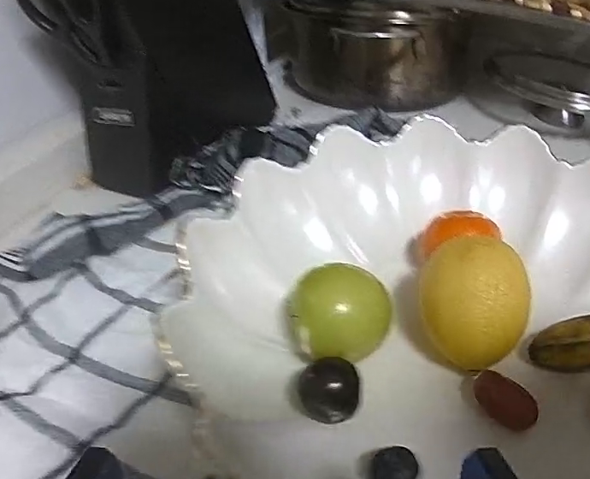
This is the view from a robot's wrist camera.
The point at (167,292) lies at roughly 31 cm from the camera.
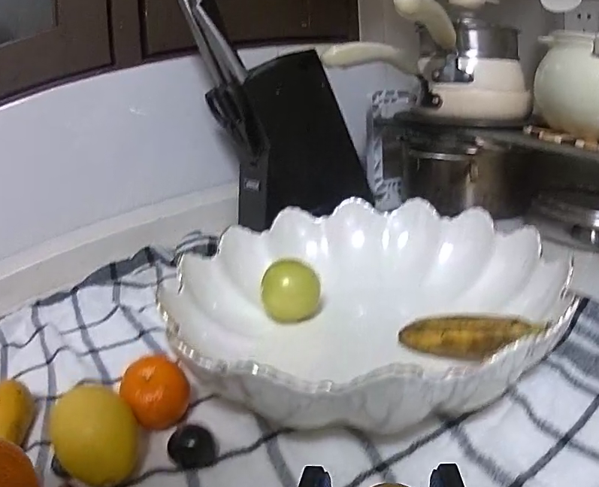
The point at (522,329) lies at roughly 25 cm from the camera.
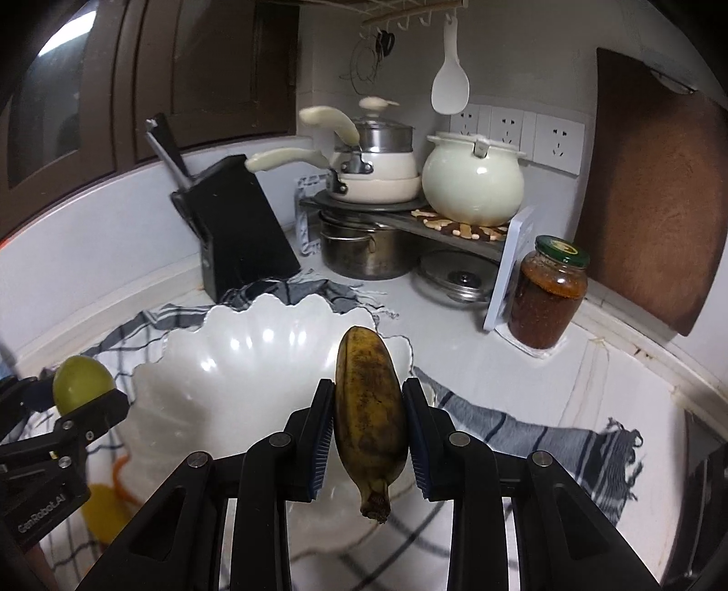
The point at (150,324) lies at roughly 36 cm from the camera.
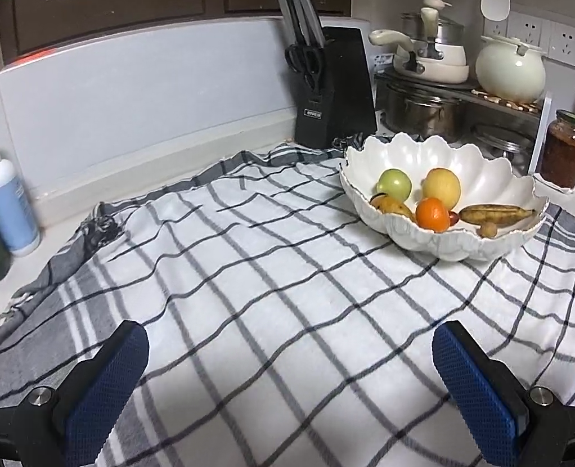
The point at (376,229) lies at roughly 38 cm from the camera.
